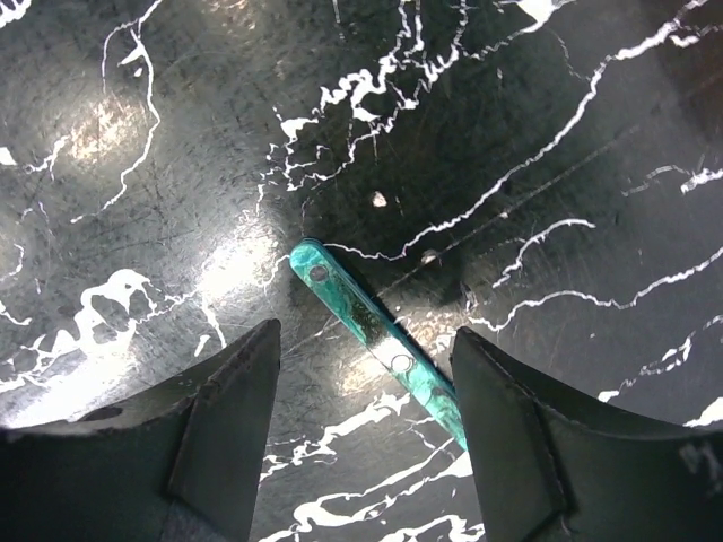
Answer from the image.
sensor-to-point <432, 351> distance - 7 in.
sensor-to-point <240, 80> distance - 5 in.
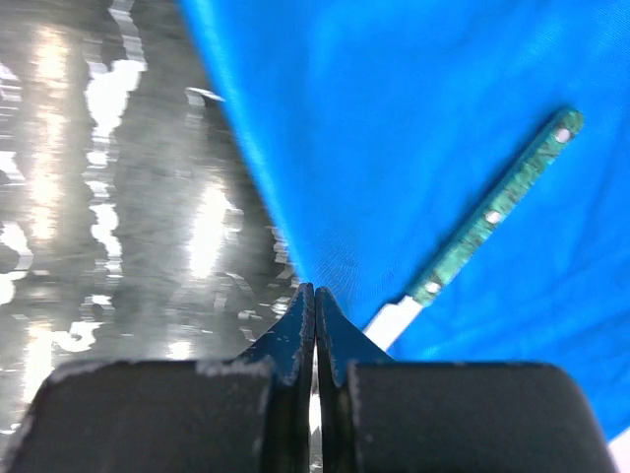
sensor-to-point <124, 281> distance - 7 in.
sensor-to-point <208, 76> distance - 6 in.
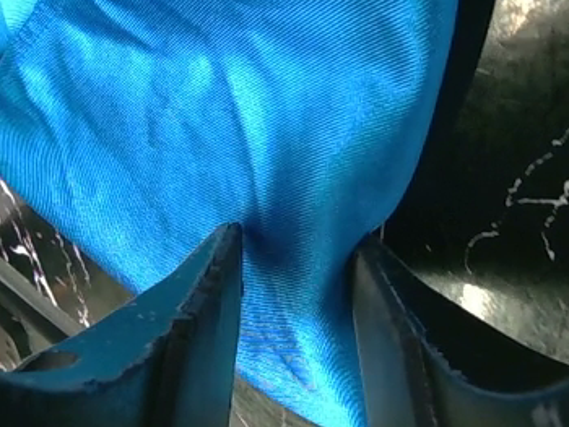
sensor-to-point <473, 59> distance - 4 in.
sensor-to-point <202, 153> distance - 6 in.
